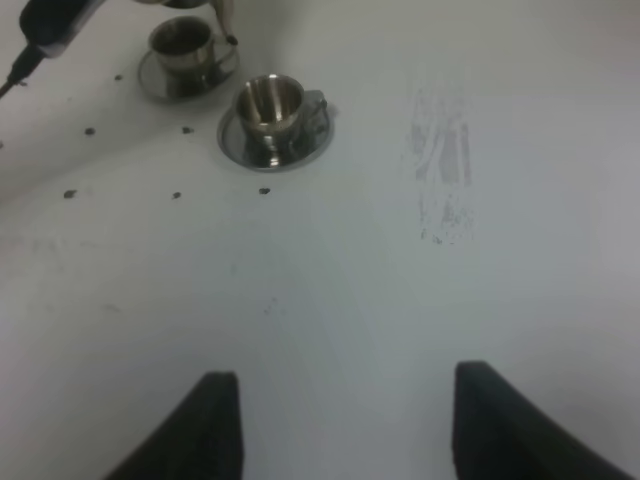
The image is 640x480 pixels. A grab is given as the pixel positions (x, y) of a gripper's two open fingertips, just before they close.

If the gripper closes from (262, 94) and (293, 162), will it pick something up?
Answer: Yes

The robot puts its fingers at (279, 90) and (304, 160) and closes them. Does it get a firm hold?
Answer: Yes

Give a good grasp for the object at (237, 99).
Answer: [[219, 124], [315, 145]]

